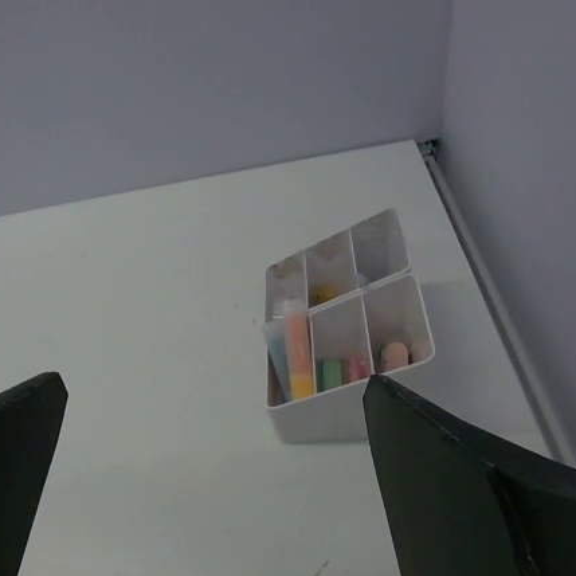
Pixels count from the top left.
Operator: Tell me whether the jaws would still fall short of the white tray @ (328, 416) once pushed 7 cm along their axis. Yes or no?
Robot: Yes
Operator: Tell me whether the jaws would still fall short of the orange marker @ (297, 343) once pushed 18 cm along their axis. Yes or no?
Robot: Yes
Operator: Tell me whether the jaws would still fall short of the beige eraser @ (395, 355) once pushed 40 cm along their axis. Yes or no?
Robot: No
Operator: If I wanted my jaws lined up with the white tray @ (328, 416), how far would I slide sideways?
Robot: Right 9.3 cm
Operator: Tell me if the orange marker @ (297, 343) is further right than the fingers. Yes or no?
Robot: Yes
